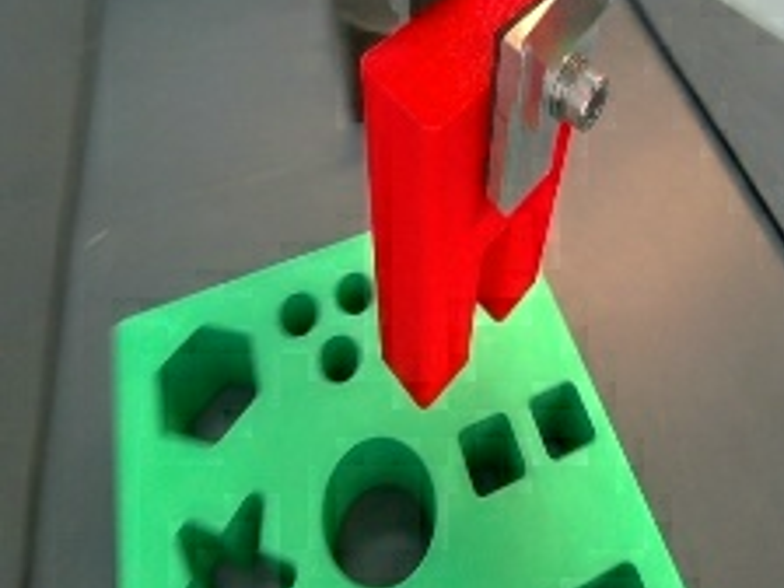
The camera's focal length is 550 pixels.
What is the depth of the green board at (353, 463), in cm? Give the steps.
True span ≈ 24.1 cm
Endpoints: (120, 463), (624, 463)
Span in pixels = 624 - 120 = 504 px
Depth = focal length · true span / span in pixels = 550 · 24.1 / 504 = 26.3 cm
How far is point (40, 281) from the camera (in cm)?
34.5
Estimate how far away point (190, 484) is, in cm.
25.4
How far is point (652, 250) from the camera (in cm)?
39.1
